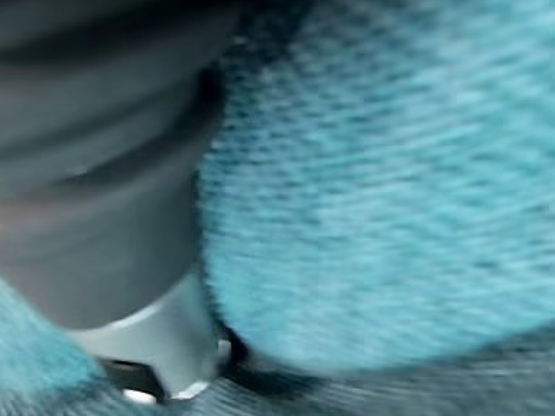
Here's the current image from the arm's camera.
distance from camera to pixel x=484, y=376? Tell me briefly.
Depth: 2.6 inches.
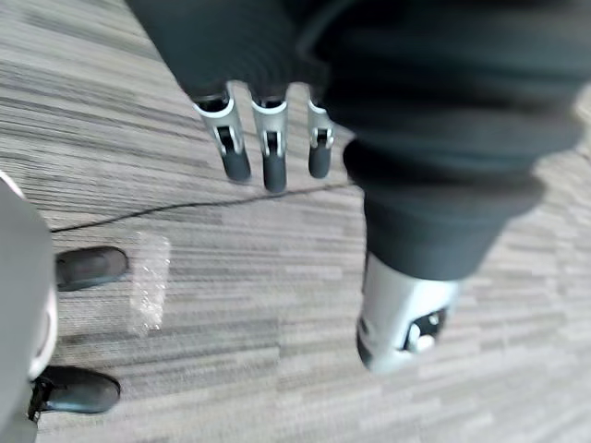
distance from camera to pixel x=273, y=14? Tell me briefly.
Depth: 2.5 inches.
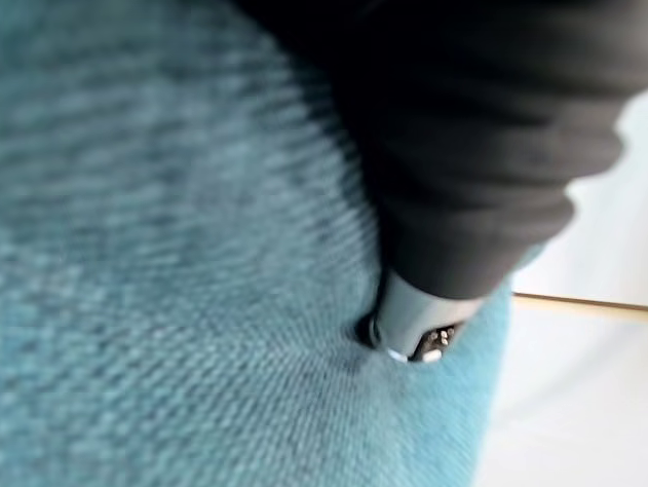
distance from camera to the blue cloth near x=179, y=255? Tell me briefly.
Depth: 2.1 inches.
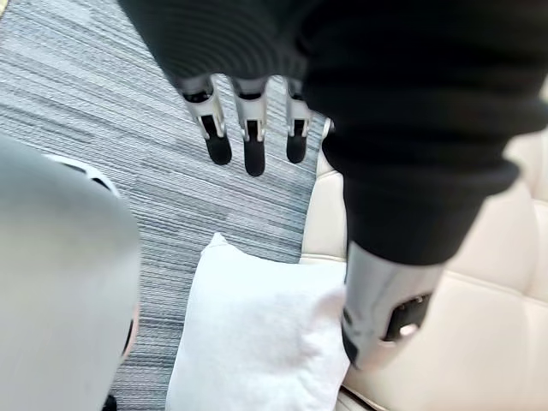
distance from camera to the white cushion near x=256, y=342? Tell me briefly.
Depth: 14.2 inches.
